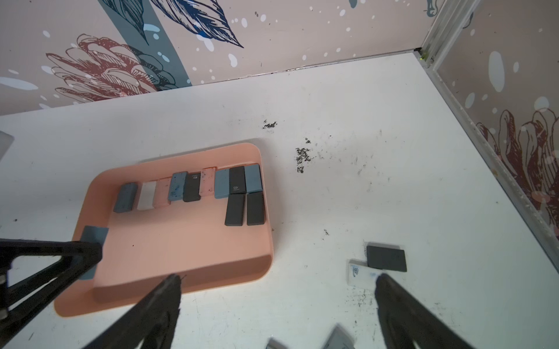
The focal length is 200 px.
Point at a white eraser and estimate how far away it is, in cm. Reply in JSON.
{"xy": [359, 273], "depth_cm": 24.8}
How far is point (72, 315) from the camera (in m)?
0.229
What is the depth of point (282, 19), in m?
0.394
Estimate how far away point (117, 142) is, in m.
0.393
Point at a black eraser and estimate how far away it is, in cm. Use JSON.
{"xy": [387, 258], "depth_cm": 25.3}
